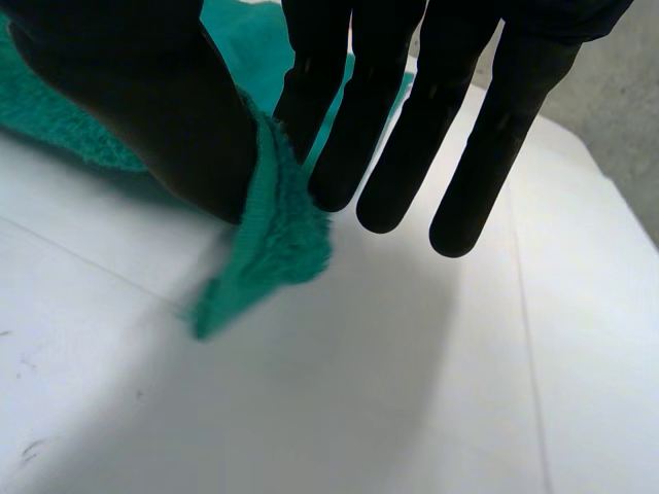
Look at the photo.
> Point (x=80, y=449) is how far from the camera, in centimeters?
10
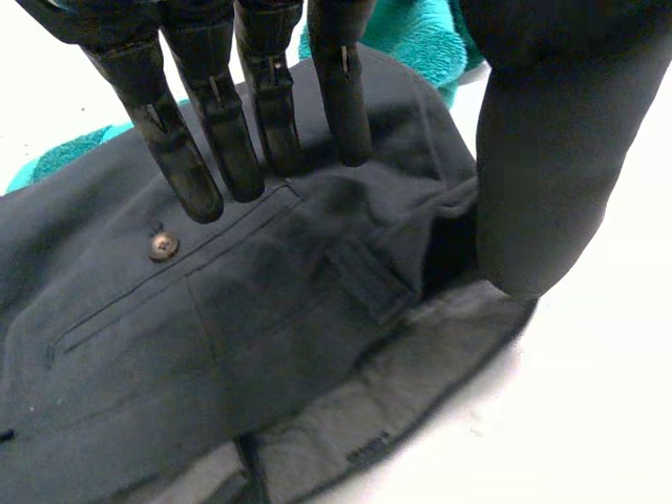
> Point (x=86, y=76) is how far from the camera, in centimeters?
62
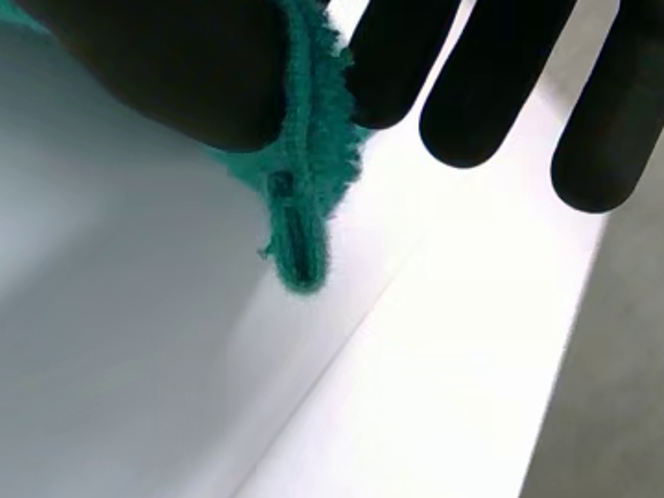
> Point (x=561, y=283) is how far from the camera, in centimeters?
52
